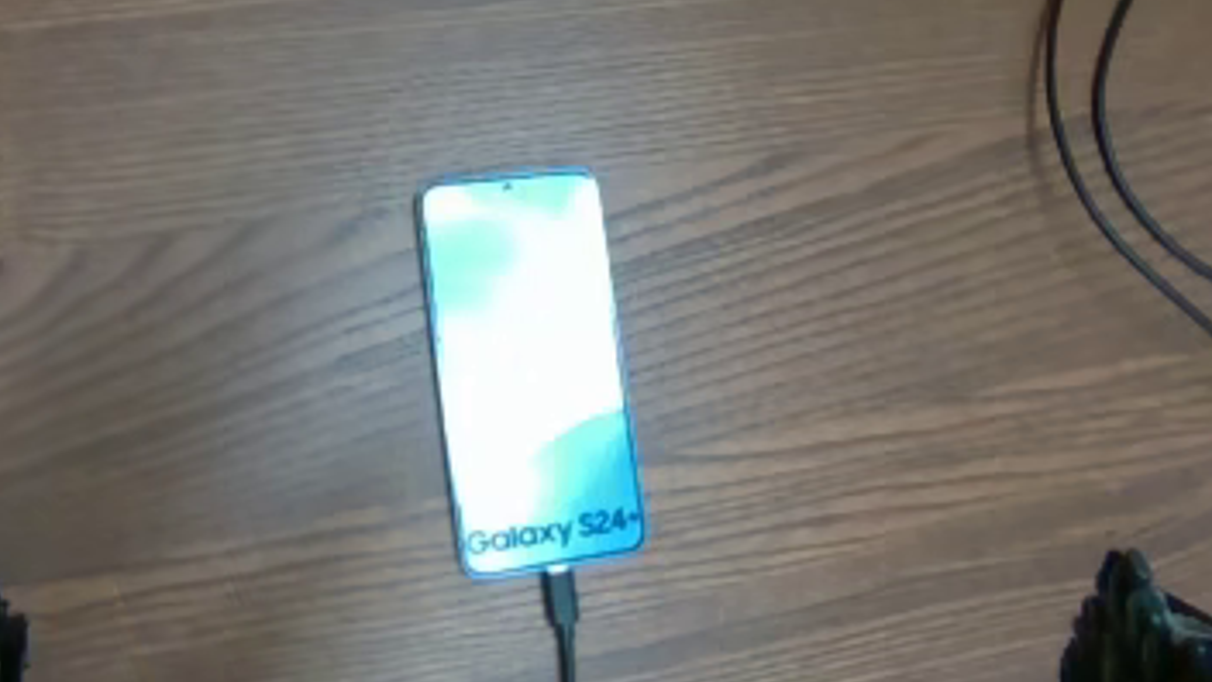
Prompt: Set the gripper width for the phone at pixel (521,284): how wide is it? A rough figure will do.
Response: The true width of the phone at pixel (521,284) is 74 millimetres.

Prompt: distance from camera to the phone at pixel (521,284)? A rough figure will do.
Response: By my estimate, the phone at pixel (521,284) is 459 millimetres from the camera.

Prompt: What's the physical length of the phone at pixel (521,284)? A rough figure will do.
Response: Taking its longest dimension, the phone at pixel (521,284) measures about 156 millimetres.

